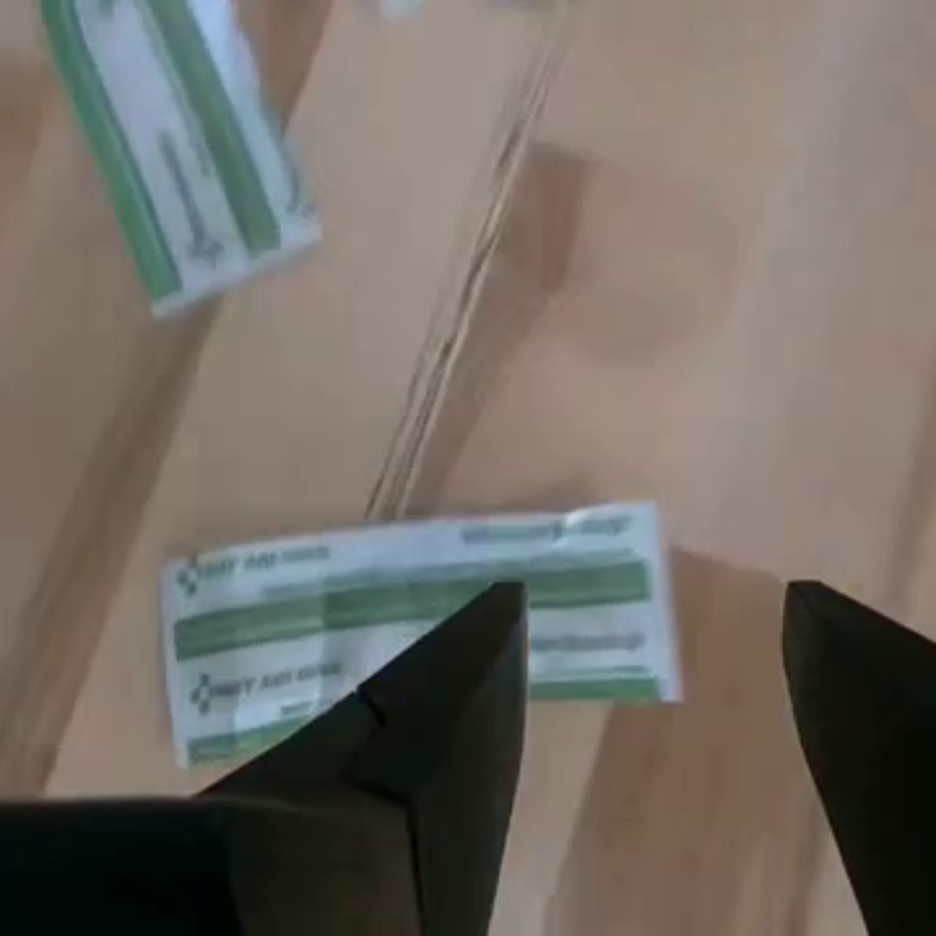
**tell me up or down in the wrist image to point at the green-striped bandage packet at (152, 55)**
Up

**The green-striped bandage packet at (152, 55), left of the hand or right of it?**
Left

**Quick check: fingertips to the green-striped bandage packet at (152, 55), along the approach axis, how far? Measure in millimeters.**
73 millimeters

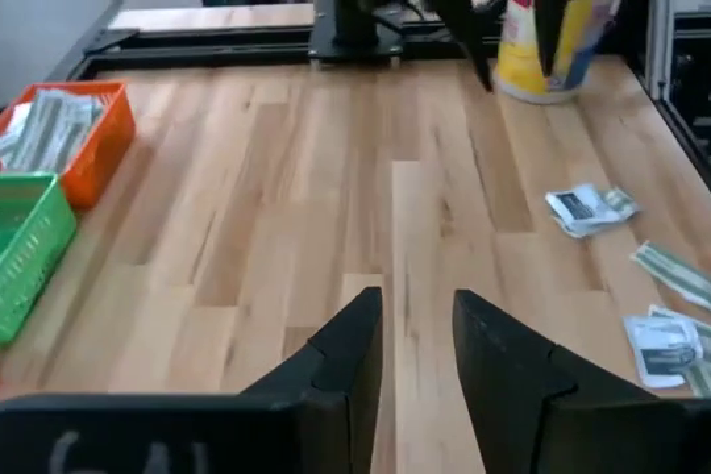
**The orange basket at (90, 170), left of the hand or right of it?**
Left

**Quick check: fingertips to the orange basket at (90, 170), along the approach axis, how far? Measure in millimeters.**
317 millimeters

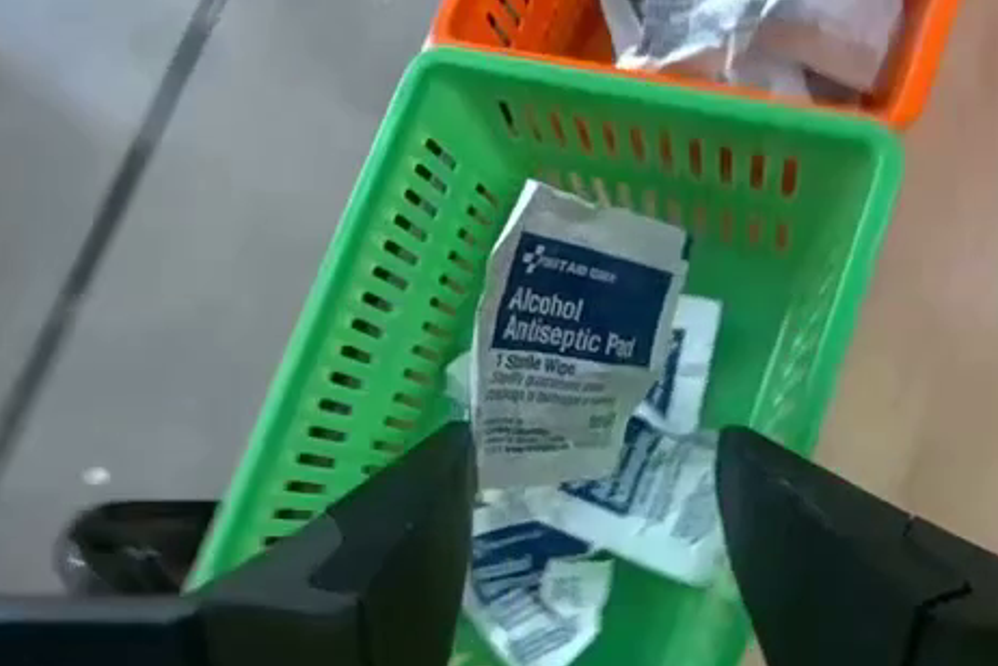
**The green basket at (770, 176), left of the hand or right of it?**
Right

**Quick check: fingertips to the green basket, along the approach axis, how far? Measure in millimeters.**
57 millimeters

